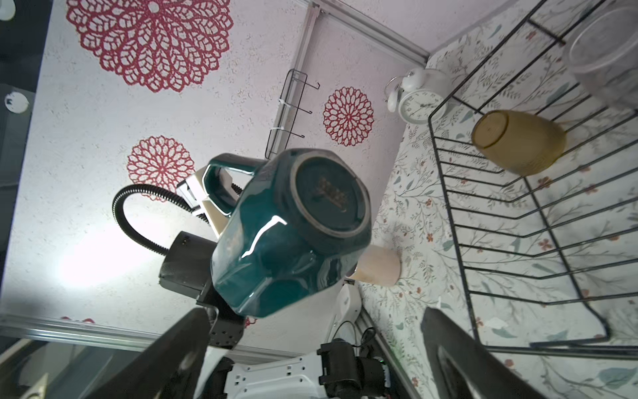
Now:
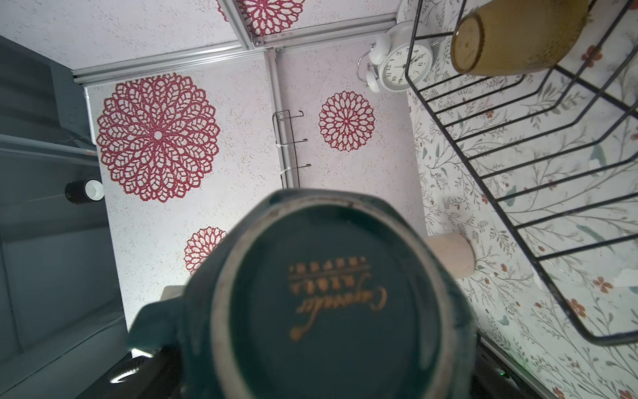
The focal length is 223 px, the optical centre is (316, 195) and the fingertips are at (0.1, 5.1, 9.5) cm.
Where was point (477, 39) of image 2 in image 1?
[499, 131]
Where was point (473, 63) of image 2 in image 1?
[488, 145]
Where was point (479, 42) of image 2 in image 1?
[500, 134]
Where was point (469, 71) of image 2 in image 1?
[480, 148]
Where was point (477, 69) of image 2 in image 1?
[486, 151]
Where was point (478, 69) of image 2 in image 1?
[487, 151]
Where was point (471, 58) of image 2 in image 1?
[487, 140]
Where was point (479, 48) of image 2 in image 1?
[498, 138]
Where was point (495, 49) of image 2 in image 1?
[505, 145]
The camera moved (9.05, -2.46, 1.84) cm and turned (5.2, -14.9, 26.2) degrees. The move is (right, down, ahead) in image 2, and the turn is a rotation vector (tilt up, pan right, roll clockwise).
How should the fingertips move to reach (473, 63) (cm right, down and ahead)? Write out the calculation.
Same point in image 1: (488, 145)
Lens distortion: small
With the camera's turn undone = (488, 145) rotated by (-5.2, 14.9, -26.2) degrees = (545, 54)
Disparity in x = 545 - 473 = 72 px
Pixels from centre = 545 - 316 = 229 px
Depth = (focal length * move right - pixels from centre * move ahead) / disparity = (223 * 9.05 - 229 * 1.84) / 72 = (2018.15 - 421.36) / 72 = 1596.79 / 72 = 22.2 cm
Right of the camera ~ 15.7 cm
Down from the camera ~ -12.3 cm
Offset = (right, down, depth) - fingertips = (15.7, -12.3, 22.2) - (0.1, 5.1, 9.5) = (15.6, -17.4, 12.7) cm
Between the fingers? no
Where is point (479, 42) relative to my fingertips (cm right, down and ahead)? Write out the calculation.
Same point in image 1: (500, 134)
Lens distortion: small
With the camera's turn undone = (500, 134) rotated by (-5.2, 14.9, -26.2) degrees = (553, 35)
Disparity in x = 553 - 479 = 74 px
Pixels from centre = 553 - 316 = 237 px
Depth = (focal length * move right - pixels from centre * move ahead) / disparity = (223 * 9.05 - 237 * 1.84) / 74 = (2018.15 - 436.08) / 74 = 1582.07 / 74 = 21.4 cm
Right of the camera ~ 15.8 cm
Down from the camera ~ -13.7 cm
Offset = (right, down, depth) - fingertips = (15.8, -13.7, 21.4) - (0.1, 5.1, 9.5) = (15.7, -18.8, 11.9) cm
Between the fingers? no
